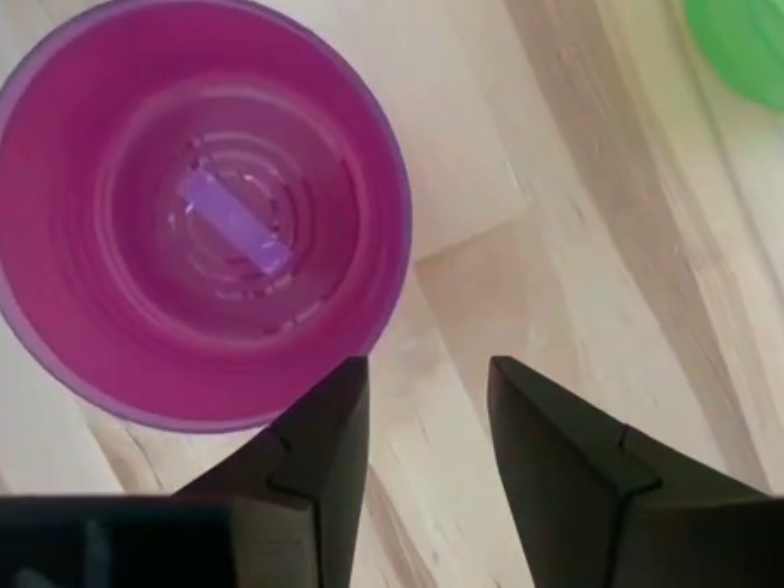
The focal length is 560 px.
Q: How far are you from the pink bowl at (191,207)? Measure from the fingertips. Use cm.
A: The separation between the fingertips and the pink bowl measures 12 centimetres.
